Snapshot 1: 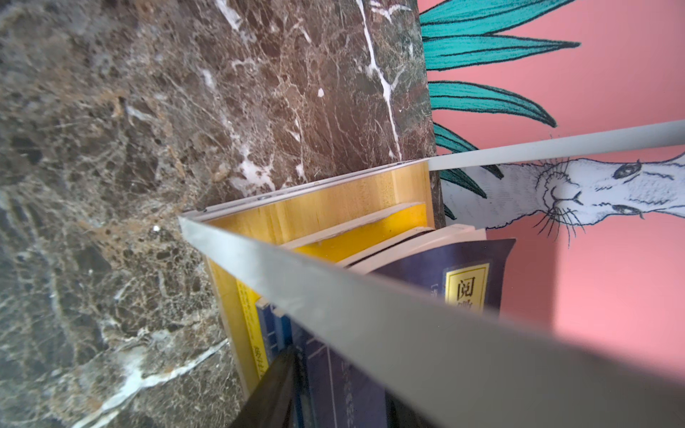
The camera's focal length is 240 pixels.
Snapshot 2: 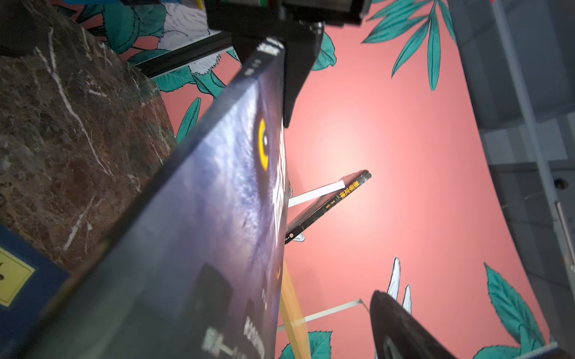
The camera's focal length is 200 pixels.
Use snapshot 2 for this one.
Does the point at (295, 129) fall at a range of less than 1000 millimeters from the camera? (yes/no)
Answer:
yes
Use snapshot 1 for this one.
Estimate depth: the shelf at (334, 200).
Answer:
153 millimeters
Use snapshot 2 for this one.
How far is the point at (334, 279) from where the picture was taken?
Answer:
656 millimeters
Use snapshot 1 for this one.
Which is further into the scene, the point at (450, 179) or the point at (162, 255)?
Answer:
the point at (450, 179)
